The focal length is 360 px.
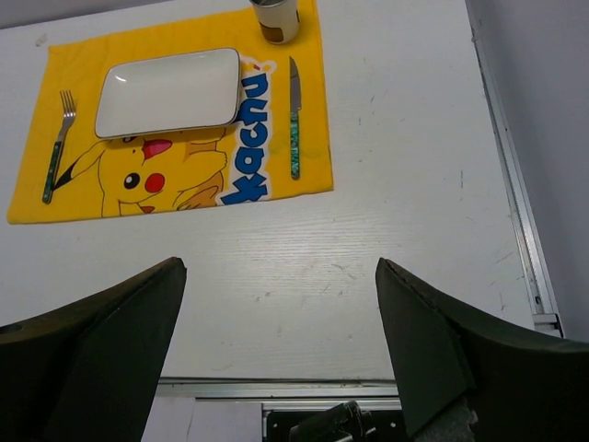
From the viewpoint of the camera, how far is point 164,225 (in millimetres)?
556

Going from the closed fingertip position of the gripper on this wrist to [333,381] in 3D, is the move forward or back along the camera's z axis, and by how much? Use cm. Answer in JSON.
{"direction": "forward", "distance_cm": 29.8}

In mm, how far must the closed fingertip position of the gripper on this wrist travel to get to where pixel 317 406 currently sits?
356

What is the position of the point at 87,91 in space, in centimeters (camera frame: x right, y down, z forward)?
(-39.0, -25.4, 67.2)

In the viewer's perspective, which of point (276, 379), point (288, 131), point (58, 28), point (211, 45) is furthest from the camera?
point (58, 28)

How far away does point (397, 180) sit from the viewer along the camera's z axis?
1.683 feet

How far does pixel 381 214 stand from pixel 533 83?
10.39 inches

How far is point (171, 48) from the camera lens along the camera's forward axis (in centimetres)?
67.0

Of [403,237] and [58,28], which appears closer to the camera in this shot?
[403,237]

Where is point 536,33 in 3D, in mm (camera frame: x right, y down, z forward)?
(313, -250, 462)

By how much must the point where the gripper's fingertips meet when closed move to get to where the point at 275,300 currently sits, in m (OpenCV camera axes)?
(-0.020, 0.084, 0.341)

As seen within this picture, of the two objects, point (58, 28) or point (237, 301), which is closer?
point (237, 301)

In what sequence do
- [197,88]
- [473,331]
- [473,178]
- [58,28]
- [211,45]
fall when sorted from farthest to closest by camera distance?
[58,28] → [211,45] → [197,88] → [473,178] → [473,331]

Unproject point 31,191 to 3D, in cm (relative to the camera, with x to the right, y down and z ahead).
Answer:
(-46.0, -6.2, 62.3)

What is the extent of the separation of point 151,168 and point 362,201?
1.137 feet

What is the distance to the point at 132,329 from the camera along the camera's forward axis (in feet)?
0.331

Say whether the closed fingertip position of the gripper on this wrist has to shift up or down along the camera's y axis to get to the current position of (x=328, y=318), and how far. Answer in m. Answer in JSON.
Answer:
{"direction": "down", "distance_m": 0.103}

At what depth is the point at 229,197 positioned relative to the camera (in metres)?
0.549

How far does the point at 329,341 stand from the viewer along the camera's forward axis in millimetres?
462

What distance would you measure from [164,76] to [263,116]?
203 mm

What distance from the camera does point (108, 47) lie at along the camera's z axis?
70.2cm

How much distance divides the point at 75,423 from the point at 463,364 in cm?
8.4

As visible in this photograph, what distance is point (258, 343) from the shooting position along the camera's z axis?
47.6 cm

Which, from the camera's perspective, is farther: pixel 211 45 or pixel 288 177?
pixel 211 45

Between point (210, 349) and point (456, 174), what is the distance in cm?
41.6

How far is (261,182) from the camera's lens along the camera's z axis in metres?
0.547

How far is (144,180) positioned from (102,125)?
0.412 ft
